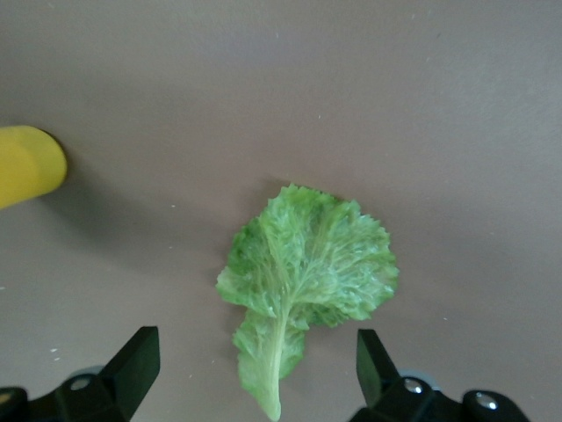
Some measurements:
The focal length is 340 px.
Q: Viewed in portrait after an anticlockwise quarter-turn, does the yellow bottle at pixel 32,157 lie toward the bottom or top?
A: bottom
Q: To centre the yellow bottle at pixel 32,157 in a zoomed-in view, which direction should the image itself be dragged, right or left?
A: right
